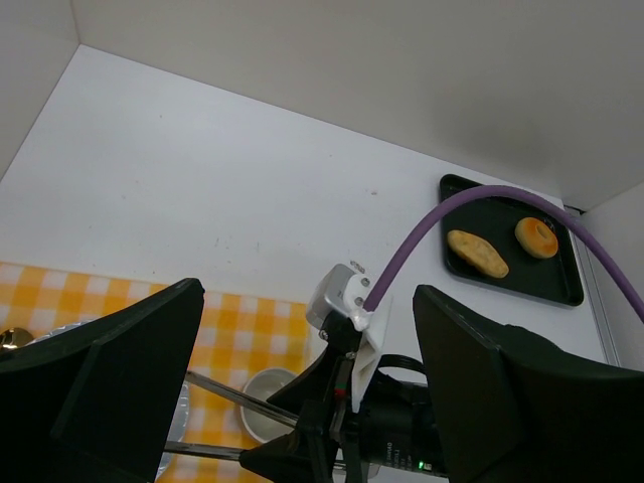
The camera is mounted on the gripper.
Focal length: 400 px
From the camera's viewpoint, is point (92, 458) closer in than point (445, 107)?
Yes.
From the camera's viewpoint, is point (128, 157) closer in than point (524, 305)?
Yes.
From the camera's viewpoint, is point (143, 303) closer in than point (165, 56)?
Yes.
